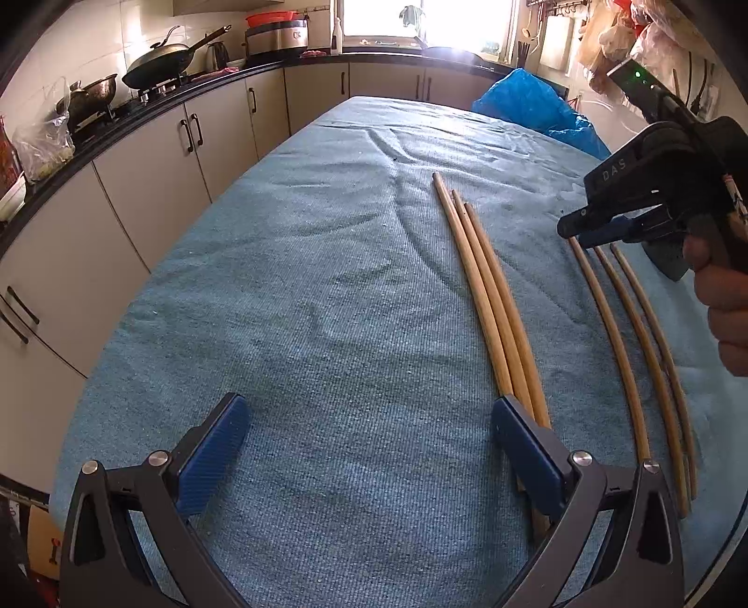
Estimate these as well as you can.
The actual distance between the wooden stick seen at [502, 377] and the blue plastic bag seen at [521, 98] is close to 32.1 inches.
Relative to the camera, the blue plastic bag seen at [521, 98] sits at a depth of 21.0 inches.
